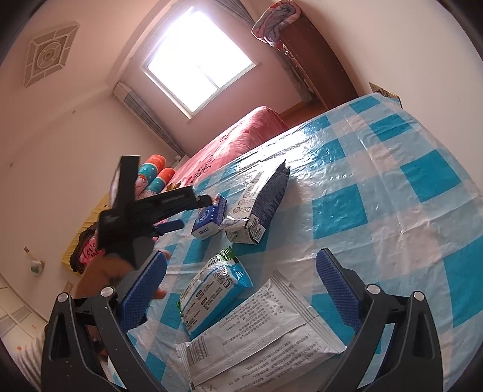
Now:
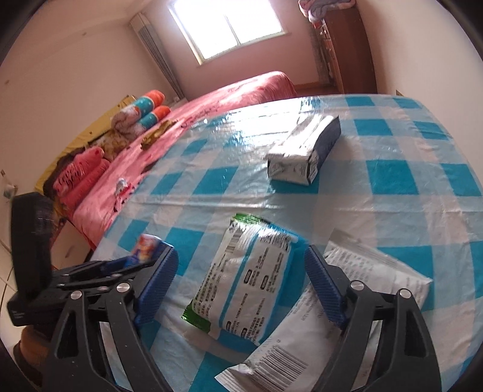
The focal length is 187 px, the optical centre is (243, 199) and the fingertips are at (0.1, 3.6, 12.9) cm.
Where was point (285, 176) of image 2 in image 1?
[239, 239]
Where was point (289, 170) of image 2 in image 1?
[240, 234]
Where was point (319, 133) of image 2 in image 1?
[258, 192]
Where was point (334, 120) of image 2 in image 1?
[278, 169]
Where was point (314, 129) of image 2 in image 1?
[258, 187]
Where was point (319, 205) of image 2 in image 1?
[265, 261]
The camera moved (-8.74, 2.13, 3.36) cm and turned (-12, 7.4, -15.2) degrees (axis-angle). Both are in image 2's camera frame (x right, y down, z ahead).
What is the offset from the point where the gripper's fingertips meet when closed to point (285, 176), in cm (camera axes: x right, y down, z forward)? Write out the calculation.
Match in image 1: (239, 239)
Lens distortion: small
Without the rotation = (239, 239) rotated by (12, -7.4, 15.2) degrees = (210, 194)
Disparity in x = 210 - 285 = -75 px
Pixels from centre = 210 - 243 = -33 px
Depth = (focal length · move right - pixels from centre · move ahead) / disparity = (187 · (-8.74) - (-33) · 3.36) / (-75) = (-1634.38 - (-110.88)) / (-75) = -1523.5 / (-75) = 20.3 cm
Right of the camera ≈ 4.7 cm
Down from the camera ≈ -2.6 cm
Offset = (right, down, depth) - fingertips = (4.7, -2.6, 20.3) - (0.1, 3.6, 12.9) = (4.6, -6.2, 7.4) cm
If I closed now, would that point be between the fingertips? no
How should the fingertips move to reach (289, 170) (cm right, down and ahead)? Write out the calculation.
Match in image 1: (240, 234)
Lens distortion: small
Without the rotation = (240, 234) rotated by (12, -7.4, 15.2) degrees = (212, 190)
Disparity in x = 212 - 289 = -77 px
Pixels from centre = 212 - 243 = -31 px
Depth = (focal length · move right - pixels from centre · move ahead) / disparity = (187 · (-8.74) - (-31) · 3.36) / (-77) = (-1634.38 - (-104.16)) / (-77) = -1530.22 / (-77) = 19.9 cm
Right of the camera ≈ 5.1 cm
Down from the camera ≈ -3.2 cm
Offset = (right, down, depth) - fingertips = (5.1, -3.2, 19.9) - (0.1, 3.6, 12.9) = (5.0, -6.8, 7.0) cm
If I closed now, would that point be between the fingertips? no
